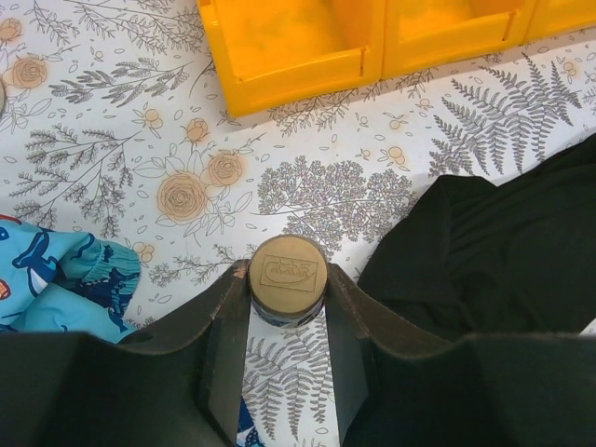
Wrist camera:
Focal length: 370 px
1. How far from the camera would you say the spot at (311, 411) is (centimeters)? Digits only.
28.2
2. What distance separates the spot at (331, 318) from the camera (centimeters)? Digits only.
11.9
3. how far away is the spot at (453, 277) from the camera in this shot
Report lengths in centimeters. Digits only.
26.3
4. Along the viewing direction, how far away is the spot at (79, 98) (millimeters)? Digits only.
292
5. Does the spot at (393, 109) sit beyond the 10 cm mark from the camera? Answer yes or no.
yes
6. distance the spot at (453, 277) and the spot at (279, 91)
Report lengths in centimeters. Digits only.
18.5
